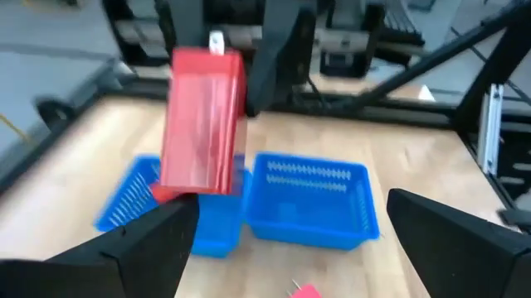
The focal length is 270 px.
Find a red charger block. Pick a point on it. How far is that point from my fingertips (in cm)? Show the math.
Where the fingertips would meet: pixel (292, 198), depth: about 11.0 cm
Red charger block: pixel (205, 132), depth: about 9.5 cm
Ahead = object depth - fingertip depth = 9.5 - 11.0 = -1.5 cm
Right of the fingertips: about -3.2 cm
Down from the fingertips: about -2.6 cm
Distance = sqrt(ahead^2 + right^2 + down^2) = sqrt((-1.5)^2 + (-3.2)^2 + (-2.6)^2) = 4.4 cm
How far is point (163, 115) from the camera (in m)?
0.51
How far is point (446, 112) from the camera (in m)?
0.54
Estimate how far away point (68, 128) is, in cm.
46.6
